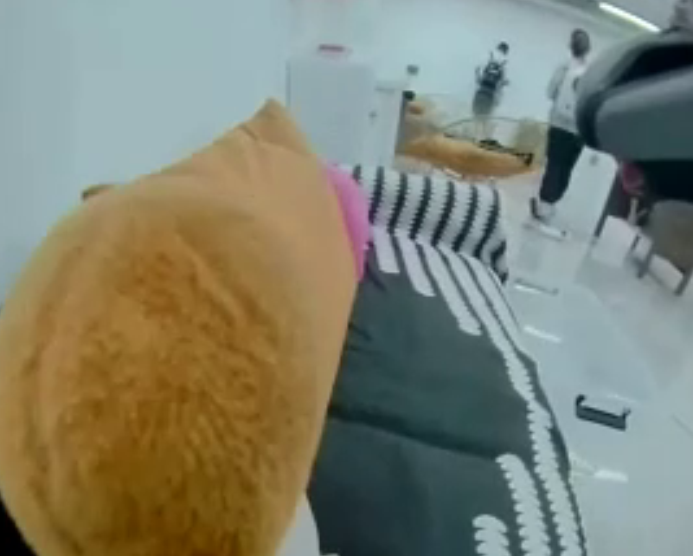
Give me the depth of pixel x=315, y=61. In feet, please. Round it. Answer in JSON.
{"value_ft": 4}
Estimate how far from the lens pixel x=419, y=144 is. In feet, please. Round it. Answer in JSON.
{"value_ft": 7}
Please compute the straight-line distance between pixel x=419, y=144 and pixel x=341, y=154. In feet, please. Round it. Answer in JSON.
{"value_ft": 3}
What's the length of the vector from pixel x=188, y=55 to pixel x=442, y=167, in feet? Round it. Answer in JSON.
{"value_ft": 5}
Is pixel x=188, y=55 in excess of 4 feet from the lens? Answer in JSON.
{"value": false}
